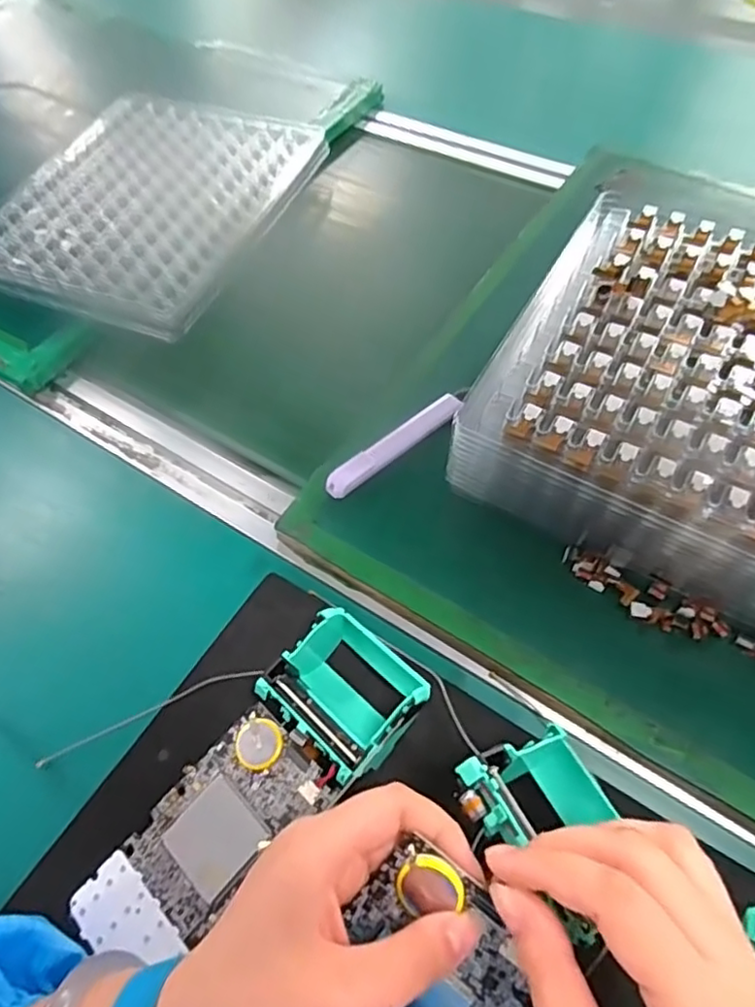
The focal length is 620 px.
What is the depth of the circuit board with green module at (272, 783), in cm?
31.2
